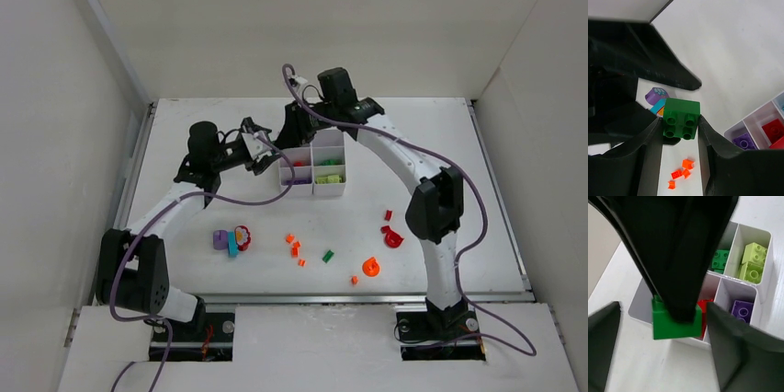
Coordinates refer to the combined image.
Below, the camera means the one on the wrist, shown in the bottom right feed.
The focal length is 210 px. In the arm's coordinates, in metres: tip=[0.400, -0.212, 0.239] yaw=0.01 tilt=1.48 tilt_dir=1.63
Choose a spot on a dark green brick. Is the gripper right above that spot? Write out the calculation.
Dark green brick: at (675, 324)
Spot straight below the gripper: (661, 305)
Gap right in the image ≈ 0.013 m
Gap up in the image ≈ -0.018 m
Image right, in the arm's axes = (cos(yaw), sin(yaw)) = (cos(0.01), sin(0.01)) = (1.000, 0.010)
Image up, in the arm's axes = (-sin(yaw), cos(yaw)) = (-0.010, 1.000)
Move = gap right × image right + gap up × image up = 0.013 × (1.000, 0.010) + (-0.018) × (-0.010, 1.000) = (0.013, -0.018) m
Target = tip + move = (0.400, -0.212) + (0.013, -0.018) = (0.413, -0.230) m
Length of the move = √(0.013² + (-0.018)²) = 0.022 m
Lined up (within 0.02 m)? 0.022 ≥ 0.02, so no
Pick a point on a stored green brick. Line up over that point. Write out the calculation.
Stored green brick: at (720, 259)
Spot straight below the gripper: (661, 305)
Gap right in the image ≈ 0.021 m
Gap up in the image ≈ 0.153 m
Image right, in the arm's axes = (cos(yaw), sin(yaw)) = (cos(0.01), sin(0.01)) = (1.000, 0.010)
Image up, in the arm's axes = (-sin(yaw), cos(yaw)) = (-0.010, 1.000)
Move = gap right × image right + gap up × image up = 0.021 × (1.000, 0.010) + 0.153 × (-0.010, 1.000) = (0.019, 0.153) m
Target = tip + move = (0.400, -0.212) + (0.019, 0.153) = (0.419, -0.059) m
Length of the move = √(0.019² + 0.153²) = 0.154 m
Lined up before moving (within 0.02 m)? 0.154 ≥ 0.02, so no
